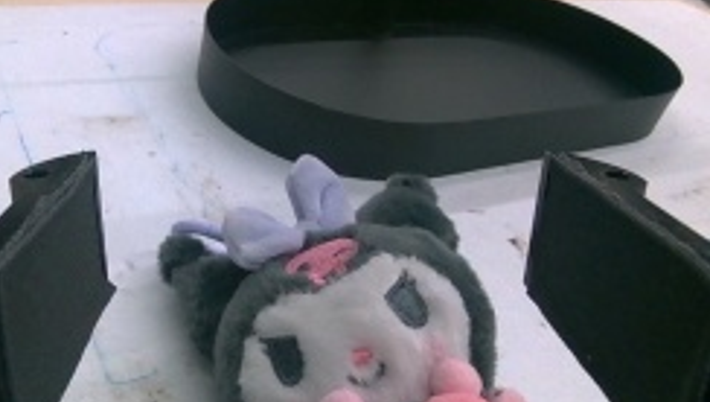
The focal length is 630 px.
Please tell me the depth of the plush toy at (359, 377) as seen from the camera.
127 mm.
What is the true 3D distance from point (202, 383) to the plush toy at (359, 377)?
66 mm.
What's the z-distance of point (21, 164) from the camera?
226 mm.
